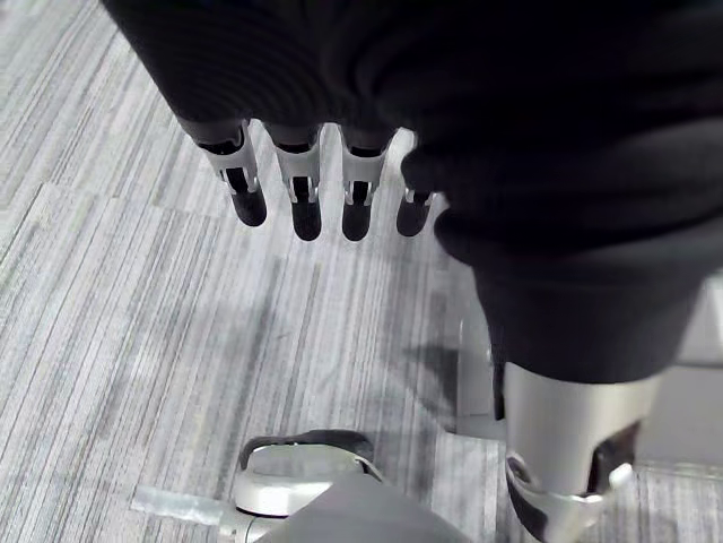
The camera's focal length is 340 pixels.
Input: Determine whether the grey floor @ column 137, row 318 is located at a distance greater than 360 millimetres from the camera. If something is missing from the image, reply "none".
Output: Yes
